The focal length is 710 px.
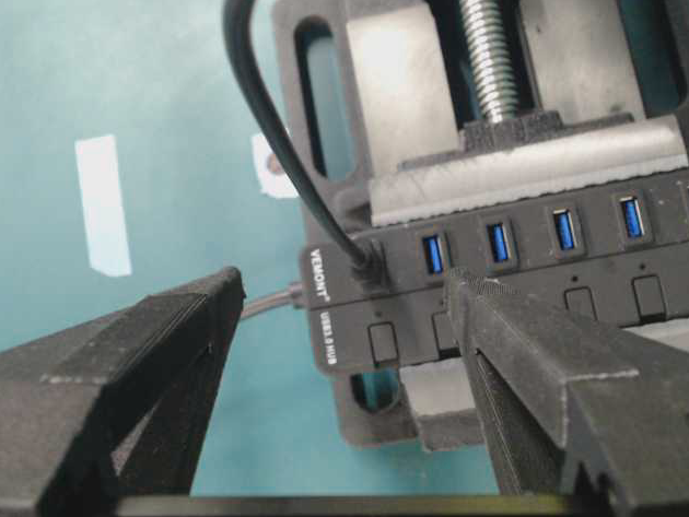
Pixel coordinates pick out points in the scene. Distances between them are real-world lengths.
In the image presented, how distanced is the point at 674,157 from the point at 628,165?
0.014 metres

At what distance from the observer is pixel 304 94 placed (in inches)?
11.58

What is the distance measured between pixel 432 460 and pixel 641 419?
203 mm

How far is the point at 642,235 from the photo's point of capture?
0.219 metres

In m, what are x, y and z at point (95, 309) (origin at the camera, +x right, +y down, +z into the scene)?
(-0.106, 0.022, 0.302)

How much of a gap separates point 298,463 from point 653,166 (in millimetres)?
170

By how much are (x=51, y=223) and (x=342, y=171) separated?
0.425 feet

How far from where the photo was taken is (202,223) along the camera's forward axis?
0.300m

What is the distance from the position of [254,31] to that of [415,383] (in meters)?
0.172

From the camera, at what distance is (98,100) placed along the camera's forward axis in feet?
1.029

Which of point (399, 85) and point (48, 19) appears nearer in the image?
point (399, 85)

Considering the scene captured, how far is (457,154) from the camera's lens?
0.238m

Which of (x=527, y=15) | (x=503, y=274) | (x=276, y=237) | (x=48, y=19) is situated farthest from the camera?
(x=48, y=19)

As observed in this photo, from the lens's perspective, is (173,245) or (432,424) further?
(173,245)

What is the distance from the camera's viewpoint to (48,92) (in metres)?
0.317

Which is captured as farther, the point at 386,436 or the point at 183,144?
the point at 183,144

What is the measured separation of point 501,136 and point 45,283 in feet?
0.660

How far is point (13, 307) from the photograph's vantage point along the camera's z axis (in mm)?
307

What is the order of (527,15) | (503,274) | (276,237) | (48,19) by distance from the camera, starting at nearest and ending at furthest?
(503,274) < (527,15) < (276,237) < (48,19)

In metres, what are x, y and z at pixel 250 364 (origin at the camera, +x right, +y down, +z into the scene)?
(-0.038, 0.043, 0.289)

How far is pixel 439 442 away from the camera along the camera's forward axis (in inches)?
8.96

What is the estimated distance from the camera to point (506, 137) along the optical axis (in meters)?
0.238

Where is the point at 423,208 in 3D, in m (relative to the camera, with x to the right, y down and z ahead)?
(0.026, -0.016, 0.233)
